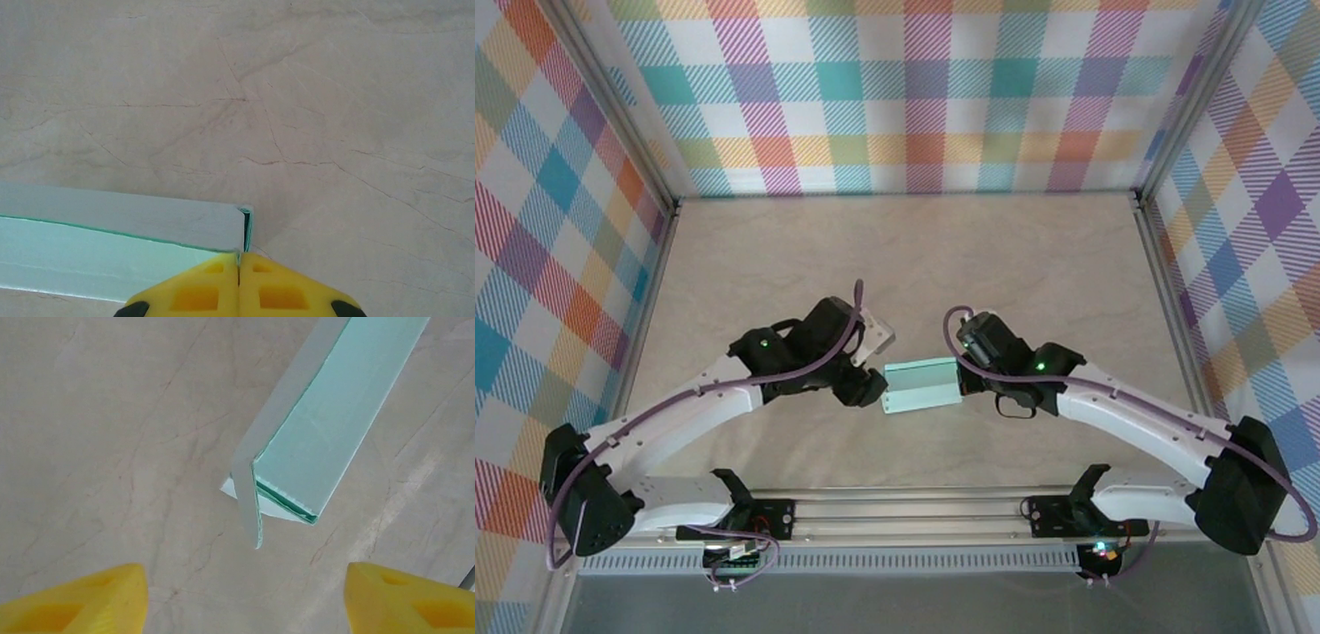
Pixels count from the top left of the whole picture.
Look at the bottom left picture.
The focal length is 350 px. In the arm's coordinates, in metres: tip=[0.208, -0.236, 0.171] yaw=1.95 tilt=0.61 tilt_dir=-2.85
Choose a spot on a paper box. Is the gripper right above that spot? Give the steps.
Paper box: pixel (345, 404)
Going straight down, the gripper lands at: (232, 532)
Offset right in the image ≈ 0.047 m
Offset up in the image ≈ 0.062 m
Image right, in the arm's axes = (cos(yaw), sin(yaw)) = (cos(1.95), sin(1.95)) = (-0.370, 0.929)
Image up, in the arm's axes = (-sin(yaw), cos(yaw)) = (-0.929, -0.370)
Move = offset right · image right + offset up · image up = 0.047 · (-0.370, 0.929) + 0.062 · (-0.929, -0.370) = (-0.075, 0.021) m
Target = tip + move = (0.208, -0.236) + (-0.075, 0.021) = (0.133, -0.215) m
Length of the move = √((-0.075)² + 0.021²) = 0.078 m
Lined up (within 0.02 m)? 0.078 ≥ 0.02, so no
